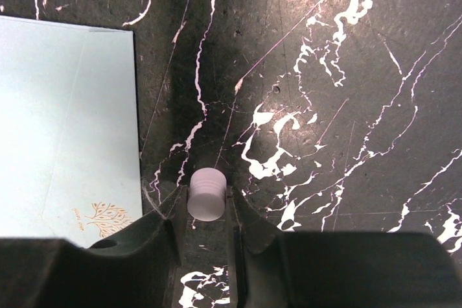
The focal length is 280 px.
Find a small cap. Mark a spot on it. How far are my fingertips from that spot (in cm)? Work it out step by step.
Where the fingertips would meet: at (205, 191), depth ≈ 14.9 cm
Small cap: at (207, 185), depth ≈ 14.1 cm
Ahead = object depth - fingertip depth = 14.1 - 14.9 = -0.8 cm
Right of the fingertips ≈ 0.1 cm
Down from the fingertips ≈ -0.4 cm
Total distance = sqrt(ahead^2 + right^2 + down^2) = sqrt((-0.8)^2 + 0.1^2 + (-0.4)^2) = 0.9 cm
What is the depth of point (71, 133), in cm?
14.1
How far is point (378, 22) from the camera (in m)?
0.111
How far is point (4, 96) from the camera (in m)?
0.131
